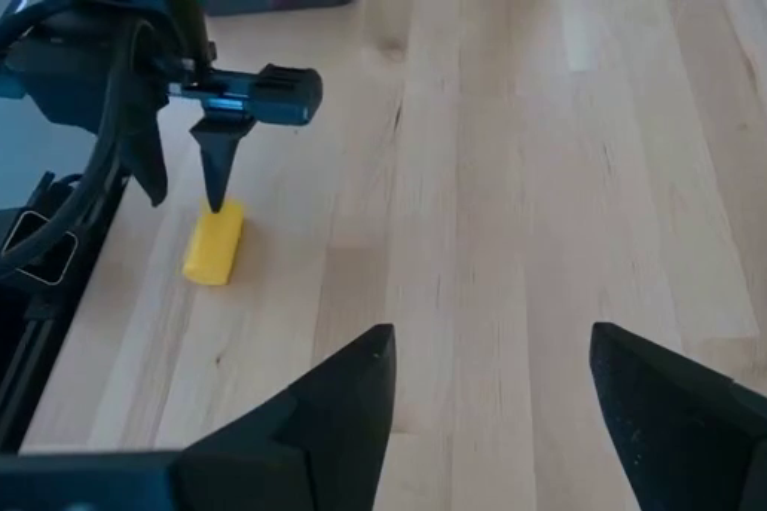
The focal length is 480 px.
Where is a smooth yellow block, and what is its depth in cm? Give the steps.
Location: (211, 247)
Endpoints: (203, 284), (223, 204)
Size in pixels = sqrt((223 - 203)**2 + (284 - 204)**2) = 82 px
Actual size ~ 6.1 cm
Depth = focal length * actual size / size in pixels = 480 * 6.1 / 82 = 35.7 cm
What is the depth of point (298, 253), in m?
0.355
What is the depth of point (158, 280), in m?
0.360
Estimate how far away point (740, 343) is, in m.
0.290
